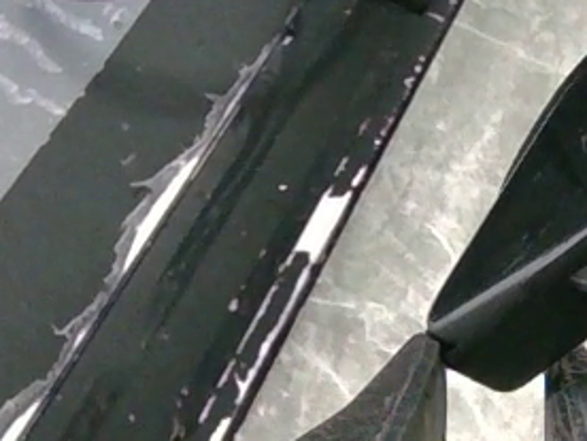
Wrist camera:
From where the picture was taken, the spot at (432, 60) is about 42.1 centimetres away.
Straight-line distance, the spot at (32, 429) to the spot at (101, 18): 17.9 centimetres.
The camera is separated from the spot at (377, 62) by 41.8 centimetres.
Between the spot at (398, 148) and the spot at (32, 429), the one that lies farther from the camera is the spot at (398, 148).
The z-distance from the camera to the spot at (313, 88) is 41.1 centimetres.
